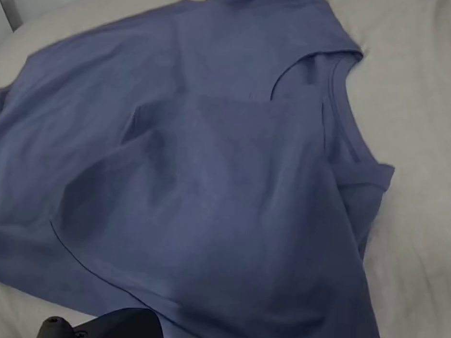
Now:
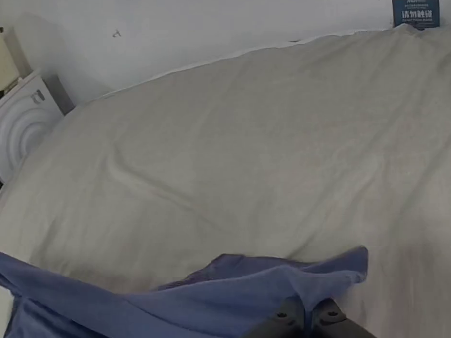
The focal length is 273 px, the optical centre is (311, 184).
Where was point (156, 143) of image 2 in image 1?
[113, 16]
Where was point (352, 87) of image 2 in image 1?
out of view
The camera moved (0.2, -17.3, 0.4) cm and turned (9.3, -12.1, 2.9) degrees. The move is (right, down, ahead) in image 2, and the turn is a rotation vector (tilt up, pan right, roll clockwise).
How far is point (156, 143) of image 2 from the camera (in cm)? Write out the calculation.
Same point in image 1: (113, 16)
Lens distortion: too large to triangulate
Depth by eye: about 54.0 cm
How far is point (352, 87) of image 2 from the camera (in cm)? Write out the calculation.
Same point in image 1: out of view, so can't triangulate
Depth by eye: about 52.7 cm
